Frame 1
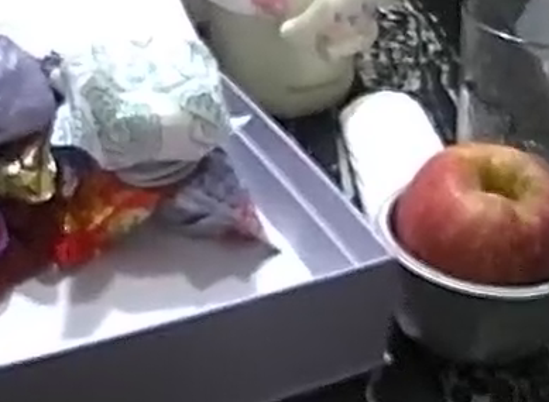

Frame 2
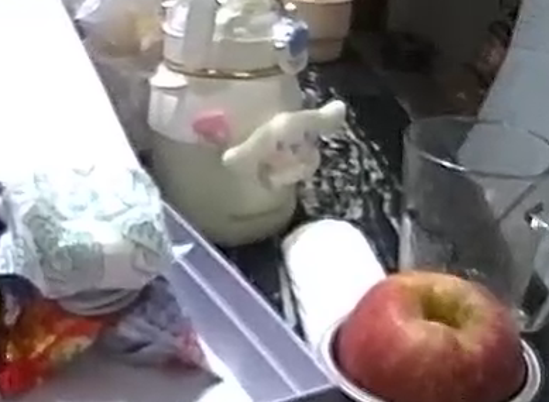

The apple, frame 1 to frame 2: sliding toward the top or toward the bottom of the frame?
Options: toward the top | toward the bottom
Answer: toward the bottom
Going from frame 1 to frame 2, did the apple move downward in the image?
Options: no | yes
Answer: yes
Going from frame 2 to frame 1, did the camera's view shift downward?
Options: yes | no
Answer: yes
